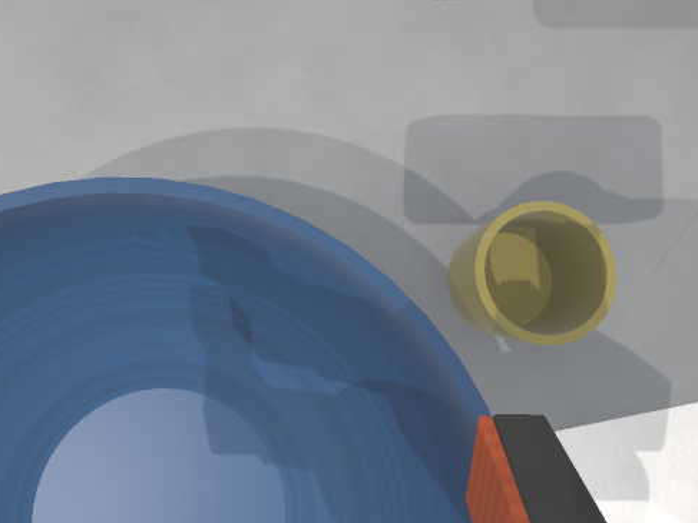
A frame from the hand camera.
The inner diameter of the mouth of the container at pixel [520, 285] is 3.2 cm.
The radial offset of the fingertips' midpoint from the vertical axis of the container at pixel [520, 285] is 8.4 cm.
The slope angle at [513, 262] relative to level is 0 deg.
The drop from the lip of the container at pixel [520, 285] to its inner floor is 3.2 cm.
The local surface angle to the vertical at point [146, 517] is 90 deg.
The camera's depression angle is 82 deg.
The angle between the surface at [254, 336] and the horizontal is 36 deg.
